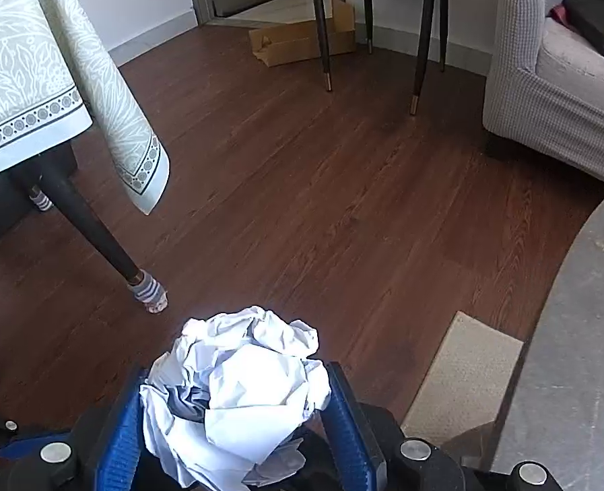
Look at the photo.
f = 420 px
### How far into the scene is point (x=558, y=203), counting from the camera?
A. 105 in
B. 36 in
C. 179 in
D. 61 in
B.

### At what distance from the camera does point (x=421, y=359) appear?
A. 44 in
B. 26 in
B.

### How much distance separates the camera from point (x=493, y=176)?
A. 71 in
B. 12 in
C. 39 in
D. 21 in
C.

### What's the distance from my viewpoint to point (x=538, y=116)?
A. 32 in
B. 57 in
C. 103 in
A.

